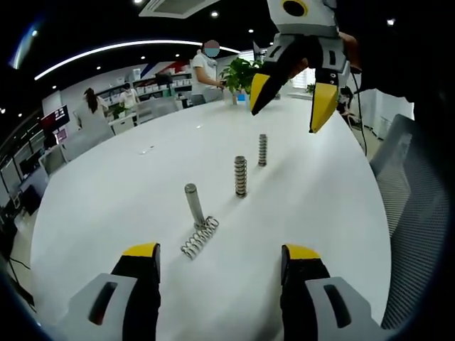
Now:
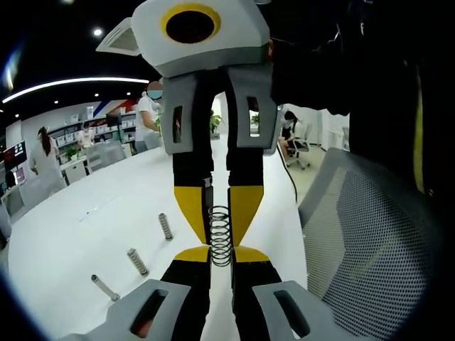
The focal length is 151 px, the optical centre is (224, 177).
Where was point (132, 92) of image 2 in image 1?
[181, 54]
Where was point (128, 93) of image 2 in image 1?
[177, 55]
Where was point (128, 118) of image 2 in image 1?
[178, 79]
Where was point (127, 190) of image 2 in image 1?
[197, 129]
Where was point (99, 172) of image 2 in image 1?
[157, 119]
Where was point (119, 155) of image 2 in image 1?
[172, 110]
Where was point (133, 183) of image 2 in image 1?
[202, 124]
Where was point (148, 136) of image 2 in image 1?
[205, 90]
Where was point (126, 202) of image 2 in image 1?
[199, 137]
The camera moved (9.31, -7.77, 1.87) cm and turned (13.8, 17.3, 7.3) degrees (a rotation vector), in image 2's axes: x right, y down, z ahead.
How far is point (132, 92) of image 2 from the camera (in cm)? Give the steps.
Match in image 1: (181, 54)
Lens distortion: too large to triangulate
Estimated depth ≈ 460.8 cm
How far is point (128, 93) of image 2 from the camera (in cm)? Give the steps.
Match in image 1: (177, 55)
Lens distortion: too large to triangulate
Estimated depth ≈ 448.1 cm
